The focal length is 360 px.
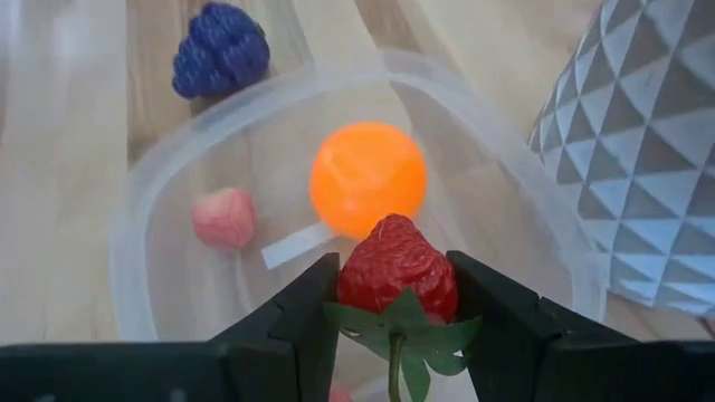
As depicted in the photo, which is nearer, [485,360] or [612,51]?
[485,360]

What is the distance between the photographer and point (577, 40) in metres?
0.237

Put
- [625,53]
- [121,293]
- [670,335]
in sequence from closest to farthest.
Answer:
[625,53]
[670,335]
[121,293]

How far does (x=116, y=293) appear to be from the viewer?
7.46 inches

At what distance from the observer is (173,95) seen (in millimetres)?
248

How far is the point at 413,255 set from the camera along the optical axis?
8.9 cm

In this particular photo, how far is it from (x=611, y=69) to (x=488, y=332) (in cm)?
9.1

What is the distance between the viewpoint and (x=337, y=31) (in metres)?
0.261

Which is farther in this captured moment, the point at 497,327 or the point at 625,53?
the point at 625,53

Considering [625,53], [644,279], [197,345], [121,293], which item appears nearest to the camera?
[197,345]

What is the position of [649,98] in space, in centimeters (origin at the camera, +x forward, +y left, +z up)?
(9.8, -8.0, 2.9)

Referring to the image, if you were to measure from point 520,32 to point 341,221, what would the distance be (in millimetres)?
192

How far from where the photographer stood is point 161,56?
0.267 meters

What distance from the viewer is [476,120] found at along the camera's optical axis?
0.216 m

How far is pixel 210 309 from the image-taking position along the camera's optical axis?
178 mm

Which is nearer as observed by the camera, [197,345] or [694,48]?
[197,345]

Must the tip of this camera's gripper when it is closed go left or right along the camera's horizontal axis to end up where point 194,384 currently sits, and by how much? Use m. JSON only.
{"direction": "left", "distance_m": 0.027}

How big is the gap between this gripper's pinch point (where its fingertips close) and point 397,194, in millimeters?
42

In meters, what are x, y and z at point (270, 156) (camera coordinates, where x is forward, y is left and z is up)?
(0.218, 0.053, 0.028)

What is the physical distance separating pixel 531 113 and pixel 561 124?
7.9cm

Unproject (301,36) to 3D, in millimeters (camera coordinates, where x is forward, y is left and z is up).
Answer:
(262, 42, 121)

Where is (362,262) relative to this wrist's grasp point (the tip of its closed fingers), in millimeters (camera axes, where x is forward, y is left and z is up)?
(-19, 10, 4)

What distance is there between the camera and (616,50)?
0.108 m

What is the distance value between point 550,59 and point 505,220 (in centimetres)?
12.1

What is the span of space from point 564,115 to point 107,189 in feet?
0.810

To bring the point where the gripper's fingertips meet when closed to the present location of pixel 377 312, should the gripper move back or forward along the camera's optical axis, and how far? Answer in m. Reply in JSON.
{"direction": "back", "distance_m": 0.025}
